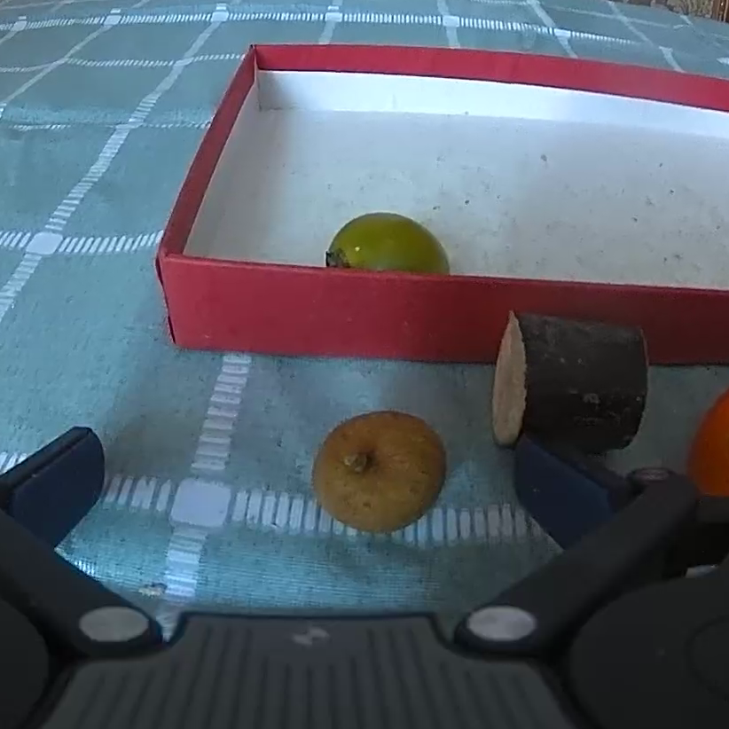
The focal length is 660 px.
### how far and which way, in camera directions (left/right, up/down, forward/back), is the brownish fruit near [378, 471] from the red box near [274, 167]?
29 mm right, 88 mm down, 147 mm back.

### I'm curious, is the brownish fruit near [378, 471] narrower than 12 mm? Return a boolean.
False

